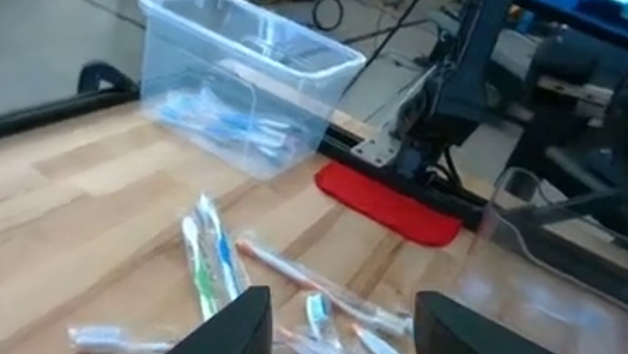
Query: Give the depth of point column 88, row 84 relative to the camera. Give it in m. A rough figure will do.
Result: 0.74 meters
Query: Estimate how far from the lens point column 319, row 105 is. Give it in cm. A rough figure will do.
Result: 69 centimeters
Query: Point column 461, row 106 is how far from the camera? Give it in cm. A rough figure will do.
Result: 69 centimeters
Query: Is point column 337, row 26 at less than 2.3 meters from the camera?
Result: No
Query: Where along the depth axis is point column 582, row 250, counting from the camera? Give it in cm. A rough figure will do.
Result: 74 centimeters
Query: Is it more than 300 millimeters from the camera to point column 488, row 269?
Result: Yes
